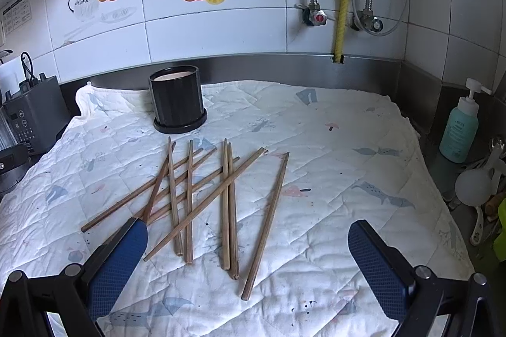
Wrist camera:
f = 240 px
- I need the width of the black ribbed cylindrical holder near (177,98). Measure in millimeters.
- ~100 mm
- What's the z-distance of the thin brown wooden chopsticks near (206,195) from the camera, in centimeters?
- ~31.1 cm
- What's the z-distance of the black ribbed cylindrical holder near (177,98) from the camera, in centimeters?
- ~42.3 cm
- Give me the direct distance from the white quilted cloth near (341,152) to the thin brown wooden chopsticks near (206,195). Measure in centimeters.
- ~22.6 cm
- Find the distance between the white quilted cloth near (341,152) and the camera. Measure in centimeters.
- ~37.1 cm
